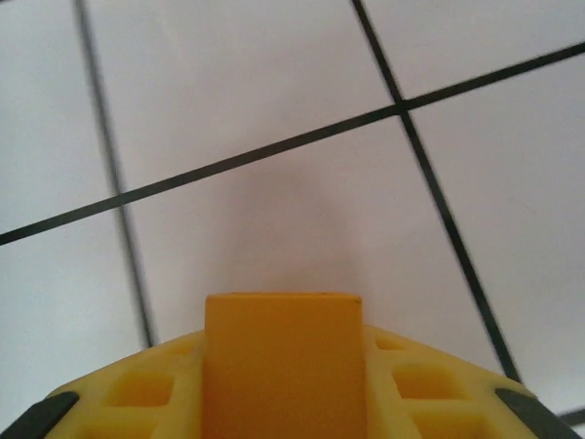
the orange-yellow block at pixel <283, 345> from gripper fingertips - 1.8 cm
